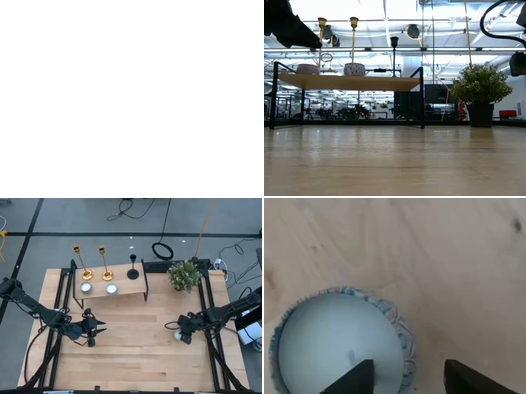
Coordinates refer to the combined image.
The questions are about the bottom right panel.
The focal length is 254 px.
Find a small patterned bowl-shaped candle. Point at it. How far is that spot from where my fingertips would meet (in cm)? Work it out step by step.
Where the fingertips would meet: at (408, 369), depth: about 10.9 cm
Small patterned bowl-shaped candle: at (339, 351), depth: about 10.2 cm
Ahead = object depth - fingertip depth = 10.2 - 10.9 = -0.7 cm
Right of the fingertips: about -2.8 cm
Down from the fingertips: about -0.8 cm
Total distance = sqrt(ahead^2 + right^2 + down^2) = sqrt((-0.7)^2 + (-2.8)^2 + (-0.8)^2) = 3.0 cm
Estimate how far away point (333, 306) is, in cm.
10.1
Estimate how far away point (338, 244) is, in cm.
13.2
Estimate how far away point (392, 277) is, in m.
0.129
